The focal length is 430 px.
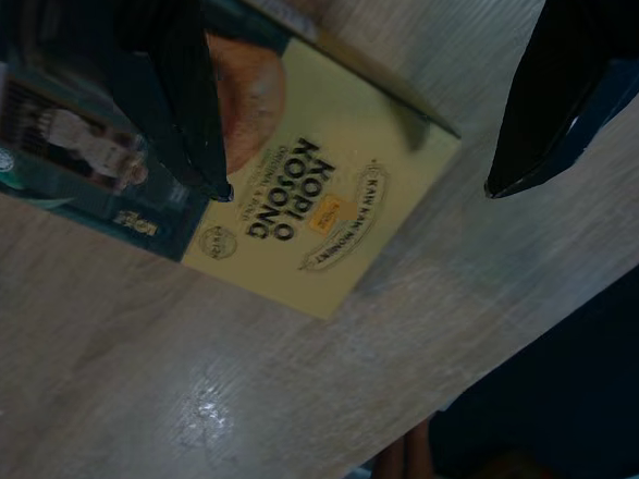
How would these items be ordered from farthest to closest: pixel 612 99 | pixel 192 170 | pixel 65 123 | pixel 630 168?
pixel 630 168 → pixel 65 123 → pixel 192 170 → pixel 612 99

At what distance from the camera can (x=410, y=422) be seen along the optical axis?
31.6 centimetres

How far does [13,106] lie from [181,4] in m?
0.080

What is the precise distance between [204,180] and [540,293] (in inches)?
9.01

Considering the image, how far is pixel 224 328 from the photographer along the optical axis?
25.9cm

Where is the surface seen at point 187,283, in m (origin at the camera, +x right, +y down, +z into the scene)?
(-0.073, 0.025, 0.240)

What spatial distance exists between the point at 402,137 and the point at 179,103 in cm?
7.9

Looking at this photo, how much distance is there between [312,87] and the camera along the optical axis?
0.124m

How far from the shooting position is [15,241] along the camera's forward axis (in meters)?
0.222

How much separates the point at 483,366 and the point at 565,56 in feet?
0.826

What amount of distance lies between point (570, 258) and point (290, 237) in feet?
0.583

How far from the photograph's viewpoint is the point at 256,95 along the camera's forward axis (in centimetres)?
12.4

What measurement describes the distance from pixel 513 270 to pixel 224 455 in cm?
25.3

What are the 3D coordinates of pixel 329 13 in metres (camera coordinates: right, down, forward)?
(0.004, -0.090, 0.173)

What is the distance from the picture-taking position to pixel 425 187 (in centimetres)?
14.6

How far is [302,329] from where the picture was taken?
0.262 meters

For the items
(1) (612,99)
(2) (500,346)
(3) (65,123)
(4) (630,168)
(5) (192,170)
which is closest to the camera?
(1) (612,99)

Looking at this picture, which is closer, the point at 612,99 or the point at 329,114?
the point at 612,99

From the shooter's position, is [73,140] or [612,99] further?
[73,140]

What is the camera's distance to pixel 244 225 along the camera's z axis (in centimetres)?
14.9

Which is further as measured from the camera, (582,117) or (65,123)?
(65,123)

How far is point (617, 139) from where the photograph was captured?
8.08 inches

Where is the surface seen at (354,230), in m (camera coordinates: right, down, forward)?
(0.012, -0.003, 0.153)
